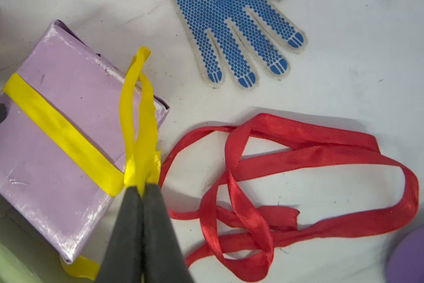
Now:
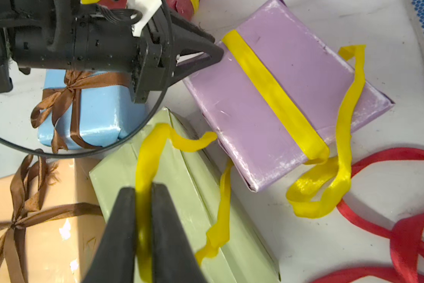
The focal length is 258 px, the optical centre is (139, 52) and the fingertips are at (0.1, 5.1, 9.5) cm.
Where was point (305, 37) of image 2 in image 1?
[87, 63]
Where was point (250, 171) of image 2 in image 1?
[60, 242]
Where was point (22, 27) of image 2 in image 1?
out of view
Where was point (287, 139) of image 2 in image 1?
[90, 185]
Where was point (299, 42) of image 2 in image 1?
[83, 70]
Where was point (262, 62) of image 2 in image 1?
[51, 104]
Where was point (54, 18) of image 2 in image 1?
out of view
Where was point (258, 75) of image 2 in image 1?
[49, 121]
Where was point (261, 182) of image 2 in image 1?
[73, 249]
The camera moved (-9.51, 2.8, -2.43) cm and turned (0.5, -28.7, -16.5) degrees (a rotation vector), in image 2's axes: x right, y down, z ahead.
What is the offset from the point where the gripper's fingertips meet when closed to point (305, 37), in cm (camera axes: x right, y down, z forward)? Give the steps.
Same point in image 1: (87, 63)
Lens distortion: small
With the camera's turn undone = (87, 63) rotated by (-0.5, 28.7, 16.5) degrees = (216, 69)
Disparity in x = 216 - 305 = -89 px
Pixels from centre = 216 - 139 = 77 px
Depth = (focal length * move right - pixels from centre * move ahead) / disparity = (258 * (-9.51) - 77 * (-2.43)) / (-89) = (-2453.58 - (-187.11)) / (-89) = -2266.47 / (-89) = 25.5 cm
Right of the camera = (x - centre x) * depth / focal length = (305 - 139) * 25.5 / 258 = 16.4 cm
Down from the camera = (y - centre y) * depth / focal length = (37 - 52) * 25.5 / 258 = -1.5 cm
Offset = (right, down, depth) - fingertips = (16.4, -1.5, 25.5) - (0.1, 5.1, 9.5) = (16.3, -6.6, 16.0) cm
If I closed now, would that point be between the fingertips? no
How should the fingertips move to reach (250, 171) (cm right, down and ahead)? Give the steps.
Same point in image 1: (60, 242)
Lens distortion: small
With the camera's turn undone = (60, 242) rotated by (-0.5, 28.7, 16.5) degrees = (142, 222)
Disparity in x = 142 - 250 = -108 px
Pixels from centre = 142 - 139 = 3 px
Depth = (focal length * move right - pixels from centre * move ahead) / disparity = (258 * (-9.51) - 3 * (-2.43)) / (-108) = (-2453.58 - (-7.29)) / (-108) = -2446.29 / (-108) = 22.7 cm
Right of the camera ≈ 9.7 cm
Down from the camera ≈ 9.7 cm
Offset = (right, down, depth) - fingertips = (9.7, 9.7, 22.7) - (0.1, 5.1, 9.5) = (9.6, 4.6, 13.2) cm
If I closed now, would that point be between the fingertips? no
